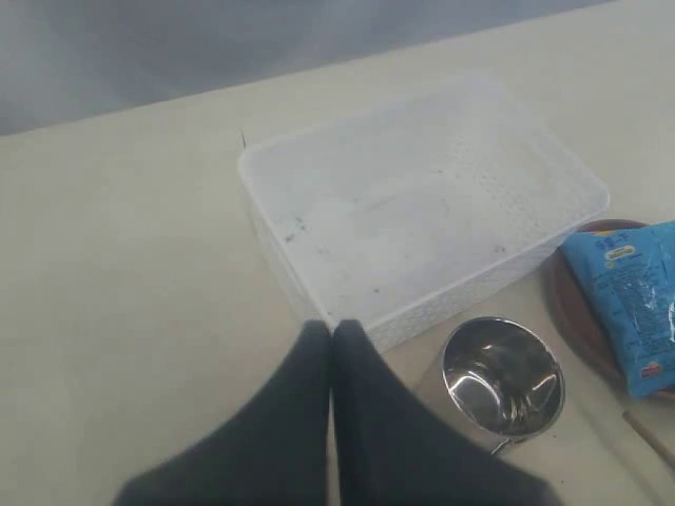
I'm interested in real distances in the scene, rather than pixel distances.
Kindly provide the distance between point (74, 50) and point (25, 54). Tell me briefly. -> Straight-line distance, point (74, 50) to point (25, 54): 1.5 inches.
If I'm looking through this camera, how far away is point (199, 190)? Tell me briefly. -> Measured from the camera, point (199, 190) is 18.0 inches away.
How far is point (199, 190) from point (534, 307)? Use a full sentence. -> The actual distance between point (199, 190) and point (534, 307) is close to 11.5 inches.
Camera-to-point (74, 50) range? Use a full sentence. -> From the viewpoint of this photo, point (74, 50) is 18.0 inches away.
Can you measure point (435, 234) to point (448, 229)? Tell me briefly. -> Between point (435, 234) and point (448, 229), the distance is 0.6 inches.
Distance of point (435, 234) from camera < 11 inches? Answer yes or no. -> no
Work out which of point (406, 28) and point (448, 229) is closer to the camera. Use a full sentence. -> When point (406, 28) and point (448, 229) are compared by distance to the camera, the closer is point (448, 229).
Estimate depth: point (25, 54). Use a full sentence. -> In this image, the depth of point (25, 54) is roughly 17.5 inches.
